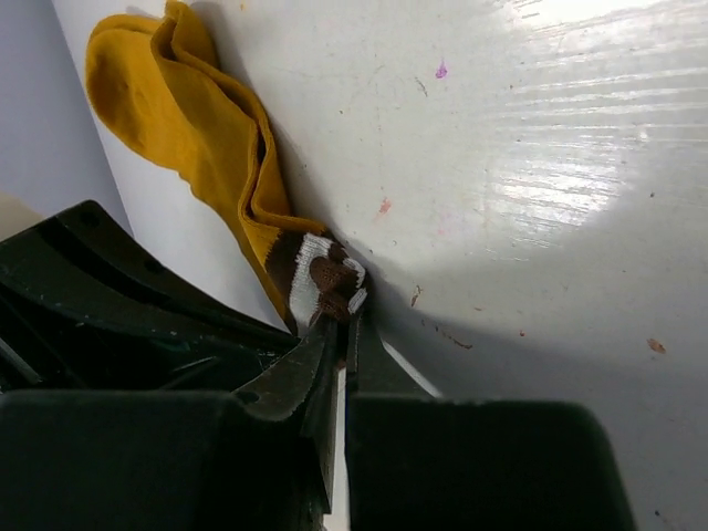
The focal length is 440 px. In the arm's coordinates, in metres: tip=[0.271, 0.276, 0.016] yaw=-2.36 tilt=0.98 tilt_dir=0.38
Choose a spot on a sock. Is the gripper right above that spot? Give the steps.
Sock: at (151, 99)
Going straight down, the gripper lands at: (364, 309)
Error right in the picture ≈ -0.190 m
Error up in the picture ≈ 0.045 m
Picture right, in the arm's axes = (cos(yaw), sin(yaw)) = (cos(-2.36), sin(-2.36)) = (-0.710, -0.704)
Picture up, in the arm's axes = (-sin(yaw), cos(yaw)) = (0.704, -0.710)
Move = error right * picture right + error up * picture up = -0.190 * (-0.710, -0.704) + 0.045 * (0.704, -0.710) = (0.167, 0.102) m
New position = tip + move = (0.271, 0.276) + (0.167, 0.102) = (0.438, 0.378) m
Distance to move = sqrt(0.167^2 + 0.102^2) = 0.196 m
Lined up (within 0.02 m)? 0.196 >= 0.02, so no
